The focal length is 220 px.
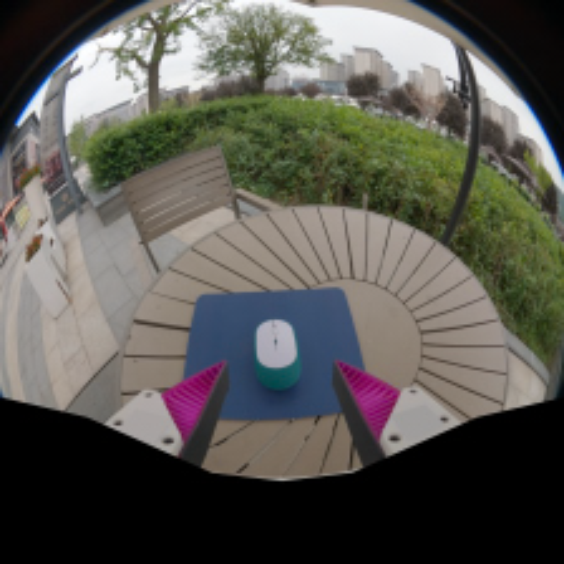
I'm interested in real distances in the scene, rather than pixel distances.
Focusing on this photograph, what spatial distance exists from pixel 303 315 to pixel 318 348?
0.199ft

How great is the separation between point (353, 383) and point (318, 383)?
0.568ft

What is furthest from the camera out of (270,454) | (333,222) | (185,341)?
(333,222)

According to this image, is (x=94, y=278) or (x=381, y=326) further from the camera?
(x=94, y=278)

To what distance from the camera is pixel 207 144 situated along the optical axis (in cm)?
212.3

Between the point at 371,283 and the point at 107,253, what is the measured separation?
226.8 cm

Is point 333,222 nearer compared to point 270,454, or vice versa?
point 270,454

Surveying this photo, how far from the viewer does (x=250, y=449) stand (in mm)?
211

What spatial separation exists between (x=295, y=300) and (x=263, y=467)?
26.4 centimetres

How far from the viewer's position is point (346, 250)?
1.505 ft

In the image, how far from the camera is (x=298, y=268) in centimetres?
42.3

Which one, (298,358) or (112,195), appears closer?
(298,358)

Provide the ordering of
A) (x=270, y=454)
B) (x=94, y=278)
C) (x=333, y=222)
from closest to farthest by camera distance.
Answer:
(x=270, y=454), (x=333, y=222), (x=94, y=278)

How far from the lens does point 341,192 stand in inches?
65.75

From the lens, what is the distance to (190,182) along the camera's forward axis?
0.799 metres

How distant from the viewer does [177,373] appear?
0.278m

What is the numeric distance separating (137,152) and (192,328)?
3039 mm

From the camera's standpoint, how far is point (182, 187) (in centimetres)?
78.4

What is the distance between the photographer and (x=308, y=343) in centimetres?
31.3

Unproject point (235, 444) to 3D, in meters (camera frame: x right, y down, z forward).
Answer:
(-0.059, 0.205, 0.215)

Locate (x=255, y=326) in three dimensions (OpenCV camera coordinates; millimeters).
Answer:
(-41, 69, 334)

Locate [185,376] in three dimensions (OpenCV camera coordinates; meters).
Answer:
(-0.139, 0.136, 0.273)

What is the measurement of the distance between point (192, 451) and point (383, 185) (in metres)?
1.727
